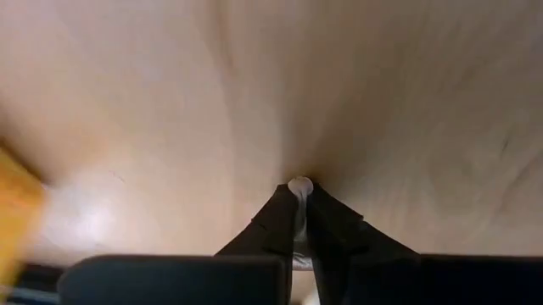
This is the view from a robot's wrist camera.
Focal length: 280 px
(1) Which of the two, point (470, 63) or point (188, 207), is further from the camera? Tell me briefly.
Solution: Point (188, 207) is deeper.
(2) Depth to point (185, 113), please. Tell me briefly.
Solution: About 3.7 inches.
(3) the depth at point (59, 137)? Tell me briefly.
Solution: I'd say 4.4 inches.
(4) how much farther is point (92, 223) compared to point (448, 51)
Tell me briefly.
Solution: Around 3.5 inches deeper.
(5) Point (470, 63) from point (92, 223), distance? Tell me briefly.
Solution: Just about 7.4 inches.
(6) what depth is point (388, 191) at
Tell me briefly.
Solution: Estimated at 4.1 inches.
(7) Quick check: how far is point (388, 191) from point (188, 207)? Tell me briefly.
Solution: Somewhere around 3.5 inches.
